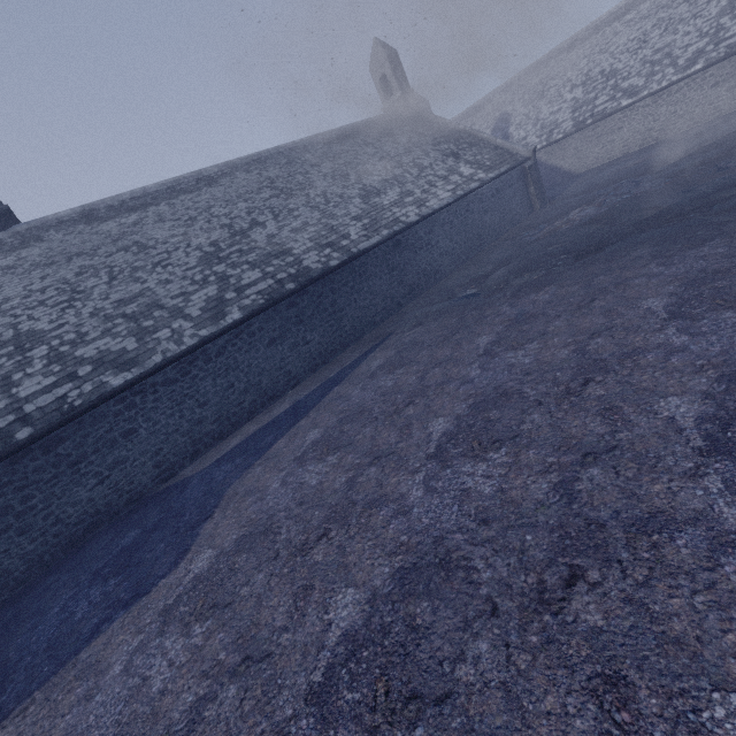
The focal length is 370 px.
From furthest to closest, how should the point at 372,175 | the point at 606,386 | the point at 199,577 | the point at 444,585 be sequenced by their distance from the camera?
the point at 372,175 > the point at 199,577 > the point at 606,386 > the point at 444,585

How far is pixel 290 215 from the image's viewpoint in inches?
599

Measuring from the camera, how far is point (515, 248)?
15.8 m

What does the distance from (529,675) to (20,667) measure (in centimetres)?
797

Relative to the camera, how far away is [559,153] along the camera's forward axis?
91.4ft

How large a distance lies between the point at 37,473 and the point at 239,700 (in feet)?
26.7

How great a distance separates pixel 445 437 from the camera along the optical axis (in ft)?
20.4

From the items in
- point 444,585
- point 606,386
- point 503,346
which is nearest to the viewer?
point 444,585

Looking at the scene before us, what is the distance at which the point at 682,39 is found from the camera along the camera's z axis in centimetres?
2211

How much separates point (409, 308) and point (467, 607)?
12.4 meters

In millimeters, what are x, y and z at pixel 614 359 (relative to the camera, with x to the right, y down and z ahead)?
(4014, -140, 5988)

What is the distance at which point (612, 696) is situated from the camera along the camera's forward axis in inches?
103

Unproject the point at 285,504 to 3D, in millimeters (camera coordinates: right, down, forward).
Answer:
(-1484, 2459, 6641)

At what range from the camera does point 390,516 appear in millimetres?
5168

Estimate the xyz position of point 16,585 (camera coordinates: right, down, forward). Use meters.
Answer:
(-8.09, 5.02, 8.47)

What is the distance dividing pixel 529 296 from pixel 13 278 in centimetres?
1597

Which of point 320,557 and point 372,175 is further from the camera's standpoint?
point 372,175

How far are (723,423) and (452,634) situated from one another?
3.73 metres

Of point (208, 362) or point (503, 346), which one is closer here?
point (503, 346)

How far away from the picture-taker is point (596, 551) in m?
3.52

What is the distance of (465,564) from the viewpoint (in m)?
4.02

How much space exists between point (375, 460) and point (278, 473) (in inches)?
95.6

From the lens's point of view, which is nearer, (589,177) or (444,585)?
(444,585)
